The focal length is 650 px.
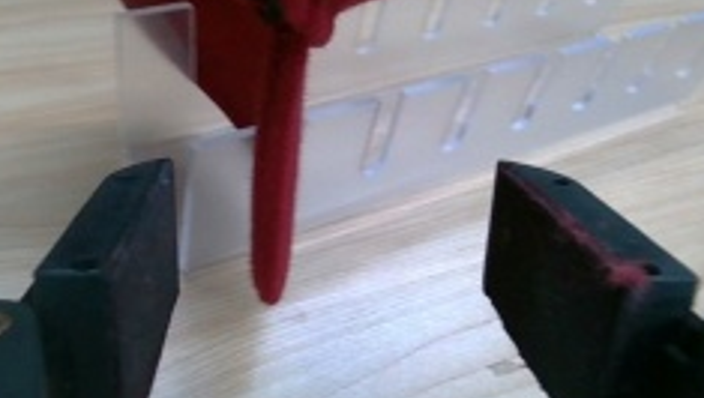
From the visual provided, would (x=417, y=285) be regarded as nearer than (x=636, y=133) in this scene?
Yes

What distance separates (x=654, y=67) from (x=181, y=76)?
217 millimetres

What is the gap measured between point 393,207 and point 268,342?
84 mm

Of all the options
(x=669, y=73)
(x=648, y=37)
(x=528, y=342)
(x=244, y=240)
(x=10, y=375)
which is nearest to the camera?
(x=10, y=375)

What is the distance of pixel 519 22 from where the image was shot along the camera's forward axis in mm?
344

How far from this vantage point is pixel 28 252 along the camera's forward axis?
217 millimetres

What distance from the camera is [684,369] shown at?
0.074 m

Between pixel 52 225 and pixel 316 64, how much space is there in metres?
0.128

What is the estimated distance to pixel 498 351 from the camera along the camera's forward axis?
0.242 meters

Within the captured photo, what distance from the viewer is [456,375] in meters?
0.231

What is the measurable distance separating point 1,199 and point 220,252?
8.5cm

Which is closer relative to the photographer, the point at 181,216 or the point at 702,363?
the point at 702,363

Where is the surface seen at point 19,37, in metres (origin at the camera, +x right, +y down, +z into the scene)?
(-0.156, -0.076, 0.284)

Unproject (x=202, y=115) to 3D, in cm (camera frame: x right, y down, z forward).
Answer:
(-6.3, -3.5, 26.3)

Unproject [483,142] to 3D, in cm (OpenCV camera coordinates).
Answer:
(5.4, -2.4, 27.7)

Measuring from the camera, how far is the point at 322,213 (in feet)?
0.821

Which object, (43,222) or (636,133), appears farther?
(636,133)

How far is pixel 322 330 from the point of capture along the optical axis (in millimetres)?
229

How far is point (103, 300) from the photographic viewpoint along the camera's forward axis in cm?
6.9

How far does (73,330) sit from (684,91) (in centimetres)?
36.4

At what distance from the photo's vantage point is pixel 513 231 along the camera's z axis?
0.098 metres

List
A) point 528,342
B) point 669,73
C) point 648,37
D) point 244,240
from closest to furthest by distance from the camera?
point 528,342, point 244,240, point 648,37, point 669,73

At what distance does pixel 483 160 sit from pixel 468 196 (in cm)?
1.7
